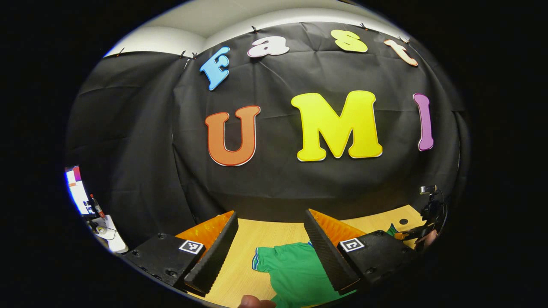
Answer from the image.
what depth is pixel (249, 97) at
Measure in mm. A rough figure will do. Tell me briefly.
Roughly 549 millimeters.
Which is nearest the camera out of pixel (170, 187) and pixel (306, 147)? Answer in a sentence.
It's pixel (306, 147).
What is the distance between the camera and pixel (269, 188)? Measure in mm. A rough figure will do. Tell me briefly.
534 millimeters, roughly.
